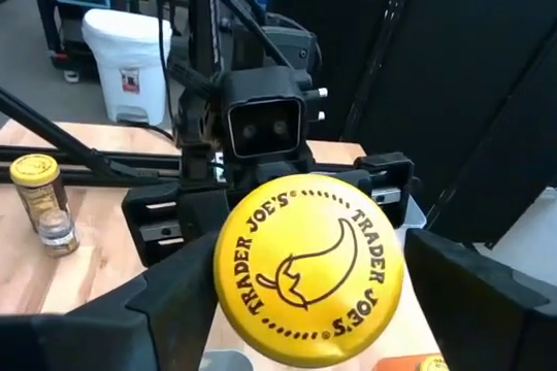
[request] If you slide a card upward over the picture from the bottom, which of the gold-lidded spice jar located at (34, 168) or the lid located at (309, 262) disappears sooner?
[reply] the lid
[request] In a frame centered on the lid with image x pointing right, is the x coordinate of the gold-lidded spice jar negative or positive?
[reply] negative
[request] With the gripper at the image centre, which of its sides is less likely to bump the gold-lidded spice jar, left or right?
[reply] right
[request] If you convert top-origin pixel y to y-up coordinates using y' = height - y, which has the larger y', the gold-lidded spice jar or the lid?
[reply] the gold-lidded spice jar
